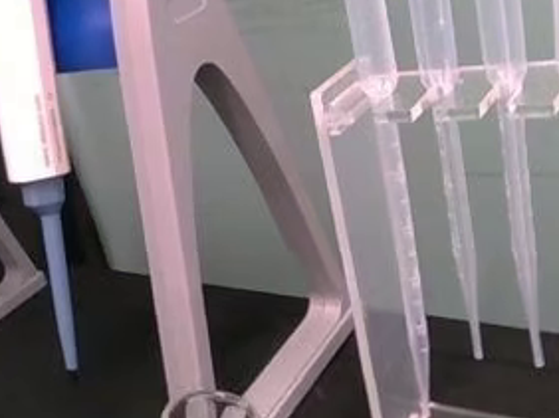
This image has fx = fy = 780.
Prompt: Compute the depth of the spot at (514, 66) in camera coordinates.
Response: It's 11.0 in away.

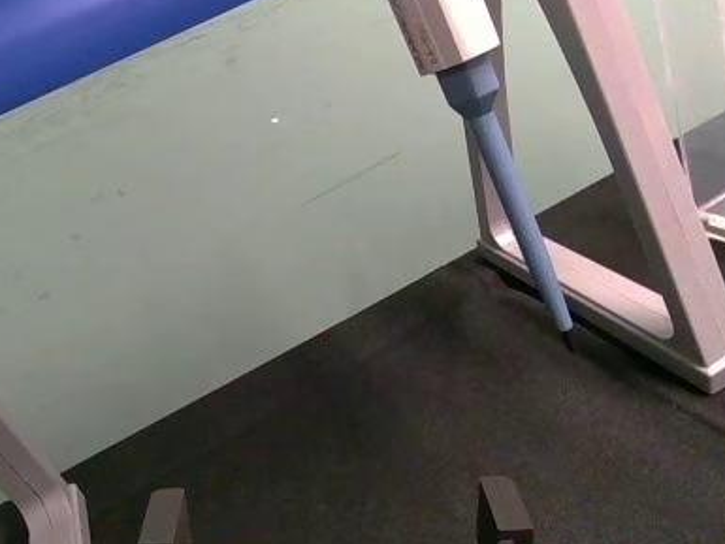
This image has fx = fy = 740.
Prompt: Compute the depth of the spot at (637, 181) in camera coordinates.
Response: It's 11.3 in away.

